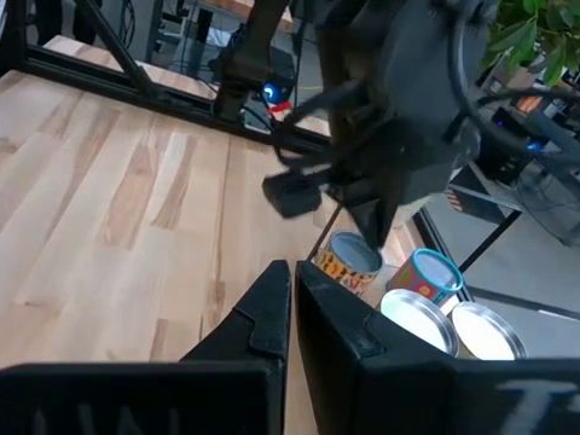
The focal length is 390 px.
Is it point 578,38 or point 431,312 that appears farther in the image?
point 578,38

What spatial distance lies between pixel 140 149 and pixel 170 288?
10.29 inches

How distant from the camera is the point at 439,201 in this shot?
2813 mm

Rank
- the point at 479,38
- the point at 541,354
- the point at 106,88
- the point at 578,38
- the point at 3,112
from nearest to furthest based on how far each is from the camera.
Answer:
the point at 479,38, the point at 578,38, the point at 3,112, the point at 106,88, the point at 541,354

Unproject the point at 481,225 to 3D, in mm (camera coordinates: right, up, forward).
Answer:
(1291, -52, 2764)

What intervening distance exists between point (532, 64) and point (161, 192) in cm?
49.3

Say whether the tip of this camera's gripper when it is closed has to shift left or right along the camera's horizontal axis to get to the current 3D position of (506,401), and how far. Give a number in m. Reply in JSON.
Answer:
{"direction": "right", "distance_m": 0.017}

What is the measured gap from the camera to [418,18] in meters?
0.206

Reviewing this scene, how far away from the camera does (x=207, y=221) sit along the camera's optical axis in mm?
518

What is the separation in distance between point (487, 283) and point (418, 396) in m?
2.483

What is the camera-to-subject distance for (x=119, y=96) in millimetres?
659

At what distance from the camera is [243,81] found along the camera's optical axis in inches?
25.99

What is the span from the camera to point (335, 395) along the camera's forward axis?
0.070 m

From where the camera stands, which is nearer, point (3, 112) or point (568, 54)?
point (568, 54)

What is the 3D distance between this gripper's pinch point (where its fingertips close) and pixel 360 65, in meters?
0.187

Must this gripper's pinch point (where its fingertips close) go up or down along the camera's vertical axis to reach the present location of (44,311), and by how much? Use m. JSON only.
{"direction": "down", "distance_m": 0.069}

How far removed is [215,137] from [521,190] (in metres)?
3.404

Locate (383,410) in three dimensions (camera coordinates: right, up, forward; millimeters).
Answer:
(12, -24, 50)

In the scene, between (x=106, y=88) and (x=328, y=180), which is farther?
(x=106, y=88)

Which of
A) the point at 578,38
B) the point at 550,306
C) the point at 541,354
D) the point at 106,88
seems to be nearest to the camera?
the point at 578,38

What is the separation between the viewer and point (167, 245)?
46.1cm

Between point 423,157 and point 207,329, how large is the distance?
0.269m

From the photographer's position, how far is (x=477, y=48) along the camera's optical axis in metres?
0.222

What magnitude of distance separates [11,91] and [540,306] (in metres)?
2.568

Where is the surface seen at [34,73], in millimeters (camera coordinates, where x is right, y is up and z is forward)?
(-437, 247, 634)

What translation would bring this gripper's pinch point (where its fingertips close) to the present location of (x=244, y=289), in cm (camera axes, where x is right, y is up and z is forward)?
(-5.6, -6.6, 34.9)

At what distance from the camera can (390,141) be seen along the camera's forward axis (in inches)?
10.70
